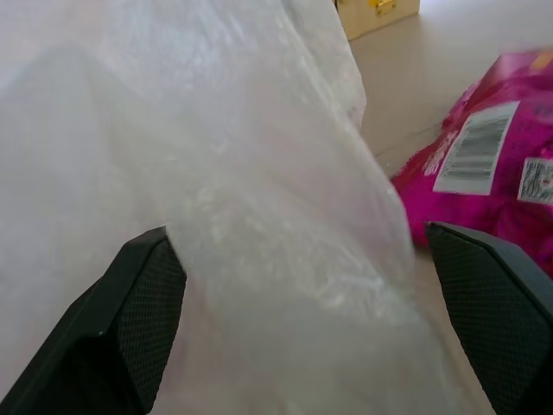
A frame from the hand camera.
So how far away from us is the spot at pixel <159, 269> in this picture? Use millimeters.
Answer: 75 millimeters.
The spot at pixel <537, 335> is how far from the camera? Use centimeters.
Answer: 6.0 centimeters.
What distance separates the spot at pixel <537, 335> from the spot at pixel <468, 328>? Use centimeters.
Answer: 2.0 centimeters.
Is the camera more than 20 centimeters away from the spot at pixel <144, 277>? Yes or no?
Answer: No.
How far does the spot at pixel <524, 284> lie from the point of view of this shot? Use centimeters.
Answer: 6.3 centimeters.
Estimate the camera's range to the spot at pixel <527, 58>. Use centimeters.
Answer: 17.5 centimeters.
